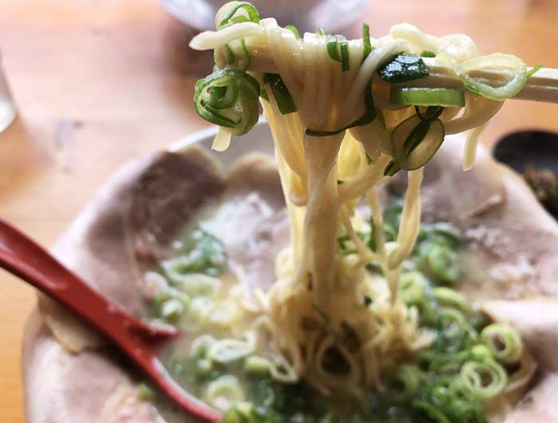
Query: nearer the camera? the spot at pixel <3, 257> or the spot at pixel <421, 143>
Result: The spot at pixel <421, 143>.
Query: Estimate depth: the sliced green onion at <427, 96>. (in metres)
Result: Around 0.17 m.
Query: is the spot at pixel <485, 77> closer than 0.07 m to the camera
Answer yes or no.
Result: No.
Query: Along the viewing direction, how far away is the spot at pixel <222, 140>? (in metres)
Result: Around 0.19 m.
